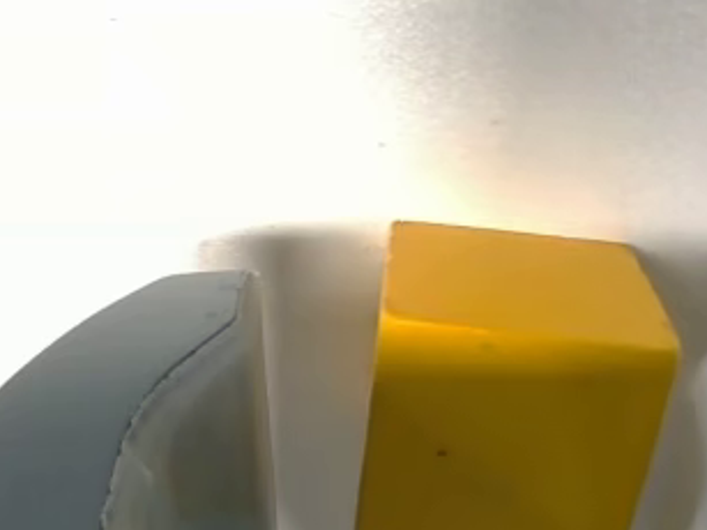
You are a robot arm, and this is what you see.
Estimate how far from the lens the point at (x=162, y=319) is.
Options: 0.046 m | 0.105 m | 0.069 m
0.105 m
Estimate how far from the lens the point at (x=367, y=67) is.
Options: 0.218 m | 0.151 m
0.151 m
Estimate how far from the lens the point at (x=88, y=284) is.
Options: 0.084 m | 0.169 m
0.169 m
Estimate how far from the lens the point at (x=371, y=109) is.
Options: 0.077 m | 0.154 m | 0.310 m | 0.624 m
0.154 m
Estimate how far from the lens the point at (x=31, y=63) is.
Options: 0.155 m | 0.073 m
0.155 m
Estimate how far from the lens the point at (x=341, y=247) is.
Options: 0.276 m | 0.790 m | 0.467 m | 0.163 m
0.163 m
